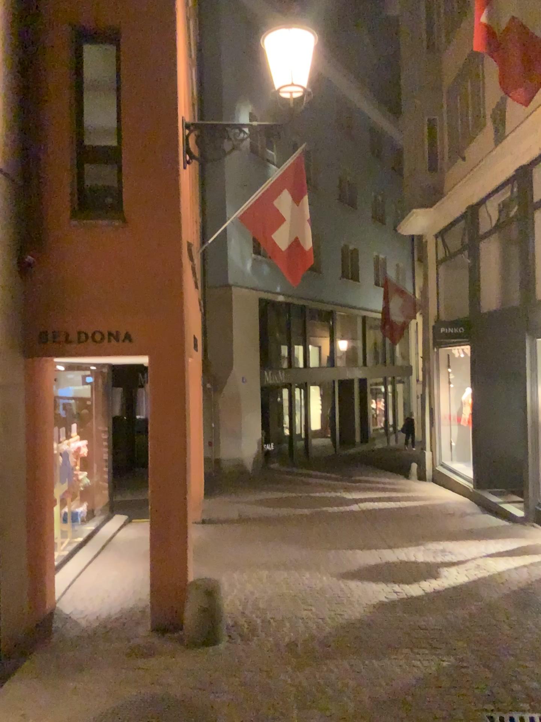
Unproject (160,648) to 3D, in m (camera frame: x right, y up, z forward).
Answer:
(-0.75, -2.03, 4.14)

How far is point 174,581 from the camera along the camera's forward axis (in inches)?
178

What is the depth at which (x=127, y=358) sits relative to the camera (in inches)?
188

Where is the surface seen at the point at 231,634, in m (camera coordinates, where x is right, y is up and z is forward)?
(-0.28, -2.06, 4.41)

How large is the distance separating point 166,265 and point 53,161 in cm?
117

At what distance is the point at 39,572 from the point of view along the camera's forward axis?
4.45 metres

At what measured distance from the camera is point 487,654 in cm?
411

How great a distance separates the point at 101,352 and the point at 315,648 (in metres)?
2.68

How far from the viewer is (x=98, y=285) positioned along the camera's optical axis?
468 cm

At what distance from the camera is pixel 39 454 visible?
180 inches

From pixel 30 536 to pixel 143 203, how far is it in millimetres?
2659

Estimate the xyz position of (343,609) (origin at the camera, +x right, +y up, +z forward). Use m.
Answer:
(0.61, -2.08, 4.89)

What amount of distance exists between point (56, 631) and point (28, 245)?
2872 mm

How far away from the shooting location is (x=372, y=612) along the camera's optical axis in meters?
4.83

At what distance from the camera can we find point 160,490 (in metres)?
4.63

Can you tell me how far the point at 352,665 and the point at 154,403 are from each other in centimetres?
229

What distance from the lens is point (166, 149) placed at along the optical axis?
4762 millimetres
